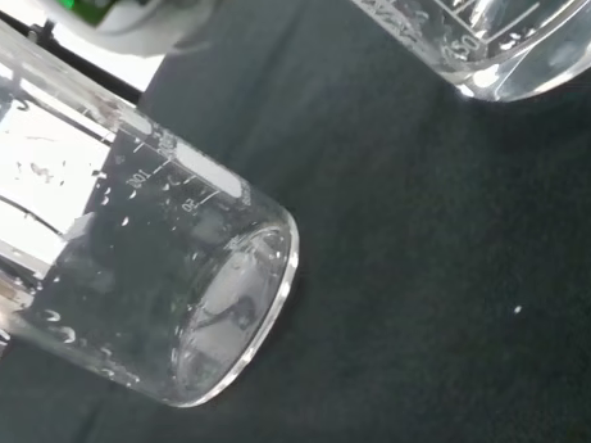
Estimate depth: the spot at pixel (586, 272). ~12.0 centimeters
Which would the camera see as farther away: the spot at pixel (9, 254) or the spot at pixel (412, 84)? the spot at pixel (412, 84)
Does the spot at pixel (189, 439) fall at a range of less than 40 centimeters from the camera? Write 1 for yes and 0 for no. 1
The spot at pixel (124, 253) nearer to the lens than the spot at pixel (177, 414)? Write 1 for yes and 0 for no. 1
